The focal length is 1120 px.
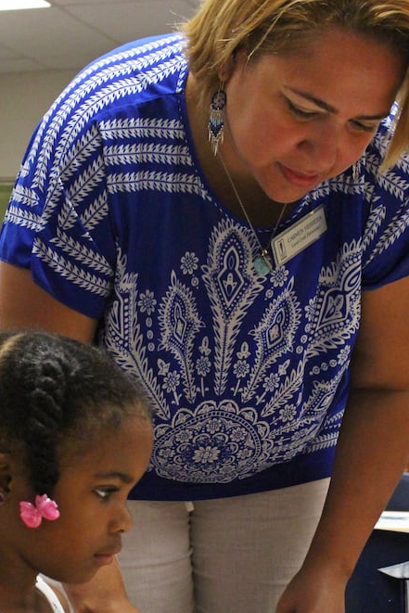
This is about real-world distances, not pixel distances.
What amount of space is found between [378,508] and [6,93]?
23.4ft

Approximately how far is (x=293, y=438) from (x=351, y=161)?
0.36 meters

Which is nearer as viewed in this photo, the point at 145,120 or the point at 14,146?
the point at 145,120

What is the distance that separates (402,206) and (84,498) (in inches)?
19.7

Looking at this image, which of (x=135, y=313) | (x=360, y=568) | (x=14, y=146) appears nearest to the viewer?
(x=135, y=313)

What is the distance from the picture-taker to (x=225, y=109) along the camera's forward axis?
1163 mm

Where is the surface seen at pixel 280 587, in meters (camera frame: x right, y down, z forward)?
(0.10, 0.35, 1.38)

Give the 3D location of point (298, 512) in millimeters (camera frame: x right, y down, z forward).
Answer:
(118, 258, 1397)

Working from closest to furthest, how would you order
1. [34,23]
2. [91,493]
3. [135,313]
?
[91,493], [135,313], [34,23]

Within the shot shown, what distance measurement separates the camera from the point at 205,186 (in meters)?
1.22

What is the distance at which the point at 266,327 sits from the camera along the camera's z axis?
1252mm

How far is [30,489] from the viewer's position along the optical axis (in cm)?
104

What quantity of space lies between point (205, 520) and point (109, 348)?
0.91 feet

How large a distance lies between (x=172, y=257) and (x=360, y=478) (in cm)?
34

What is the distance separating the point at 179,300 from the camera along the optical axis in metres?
1.24

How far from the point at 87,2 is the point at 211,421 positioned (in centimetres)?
538

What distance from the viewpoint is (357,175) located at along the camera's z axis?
1243 millimetres

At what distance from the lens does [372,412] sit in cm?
134

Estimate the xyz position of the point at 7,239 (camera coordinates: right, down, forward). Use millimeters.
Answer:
(-213, -72, 1213)

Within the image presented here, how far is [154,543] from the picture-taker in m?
1.34

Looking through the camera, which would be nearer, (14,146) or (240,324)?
(240,324)

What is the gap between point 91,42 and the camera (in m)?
7.18
